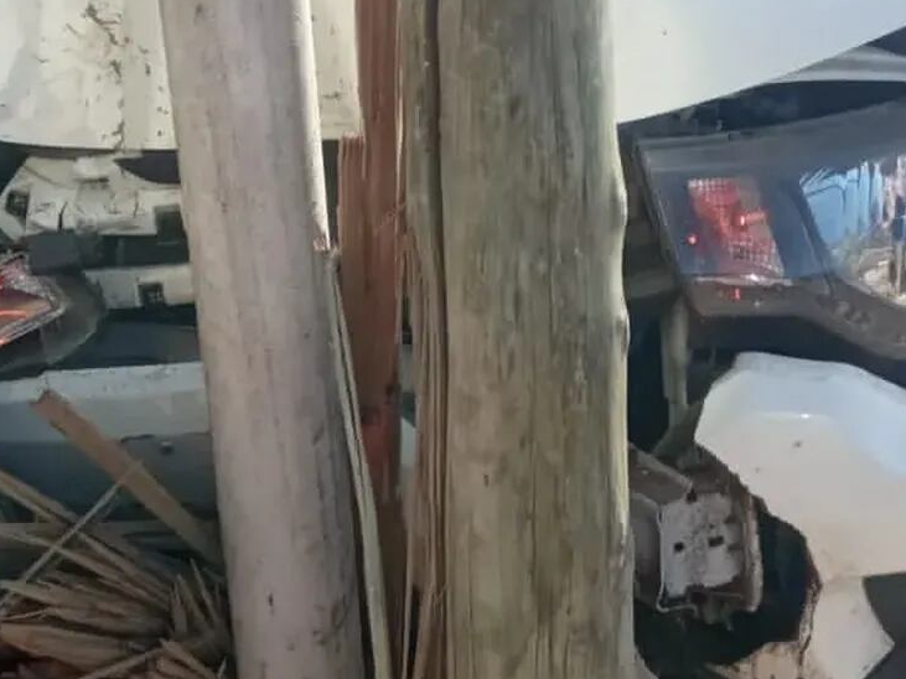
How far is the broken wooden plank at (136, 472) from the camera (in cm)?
221.1
